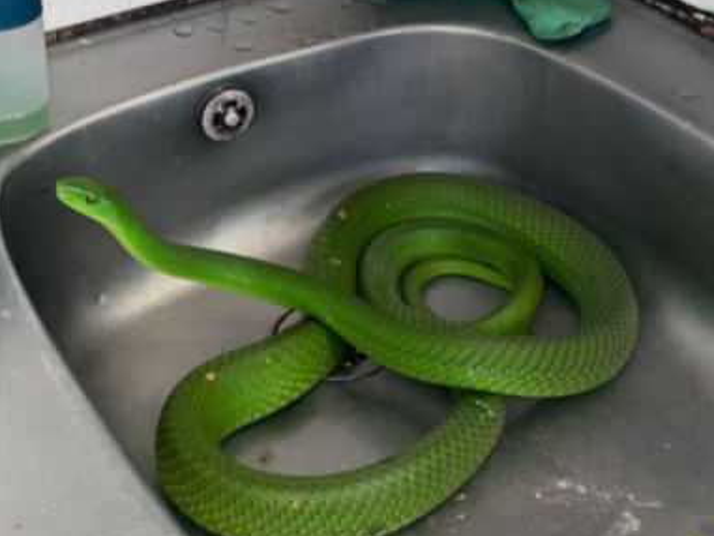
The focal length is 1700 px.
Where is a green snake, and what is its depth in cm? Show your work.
Location: (394, 336)
Edge pixels: (158, 431), (613, 263)
Size in the image = sqrt((613 - 158)^2 + (431 - 263)^2) = 485 px
Physical size: about 24.4 cm
Distance from the camera = focal length * physical size / size in the image = 1700 * 24.4 / 485 = 85.5 cm
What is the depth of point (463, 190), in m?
0.961
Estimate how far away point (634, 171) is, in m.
0.926
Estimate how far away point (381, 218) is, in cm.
94.9
